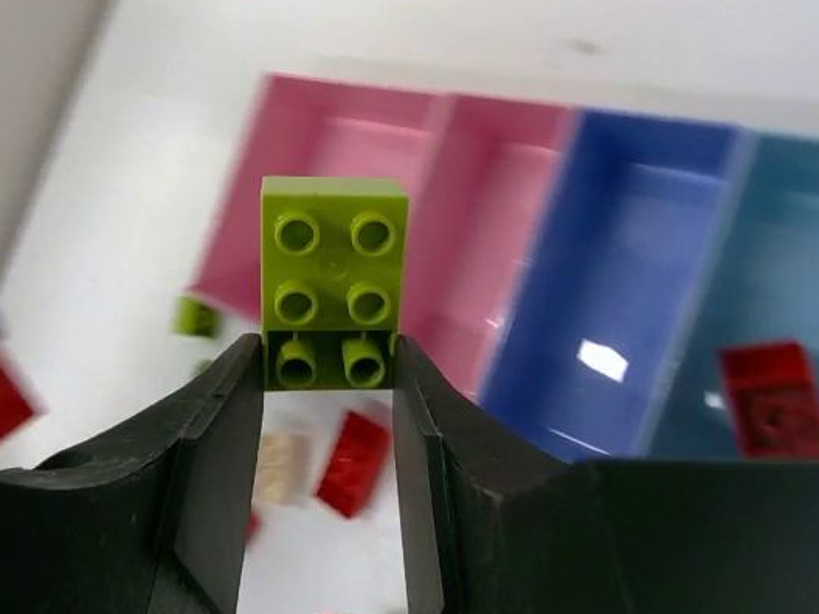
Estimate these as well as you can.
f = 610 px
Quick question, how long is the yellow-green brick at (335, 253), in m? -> 0.049m
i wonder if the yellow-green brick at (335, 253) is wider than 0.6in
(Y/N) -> Y
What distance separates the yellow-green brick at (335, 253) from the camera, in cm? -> 13.2cm
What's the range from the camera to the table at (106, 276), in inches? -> 24.2in
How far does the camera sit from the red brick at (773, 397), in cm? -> 25.7cm
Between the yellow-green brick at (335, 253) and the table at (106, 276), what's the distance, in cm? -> 54.0cm
